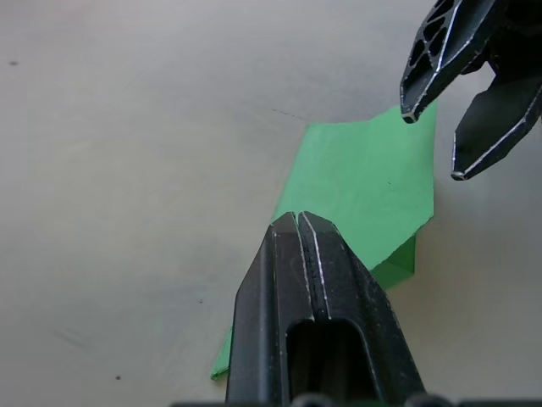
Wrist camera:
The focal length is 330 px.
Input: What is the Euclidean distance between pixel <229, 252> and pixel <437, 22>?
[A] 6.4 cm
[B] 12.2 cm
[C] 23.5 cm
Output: B
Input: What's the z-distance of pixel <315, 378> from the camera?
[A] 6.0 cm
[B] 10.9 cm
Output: A
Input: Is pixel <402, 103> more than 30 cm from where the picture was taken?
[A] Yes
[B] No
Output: B
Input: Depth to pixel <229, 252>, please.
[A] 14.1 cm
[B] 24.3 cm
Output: A
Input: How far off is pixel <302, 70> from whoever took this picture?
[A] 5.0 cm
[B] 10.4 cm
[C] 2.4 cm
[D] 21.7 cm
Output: D
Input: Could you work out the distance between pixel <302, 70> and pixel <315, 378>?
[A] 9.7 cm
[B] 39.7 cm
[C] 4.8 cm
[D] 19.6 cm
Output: D
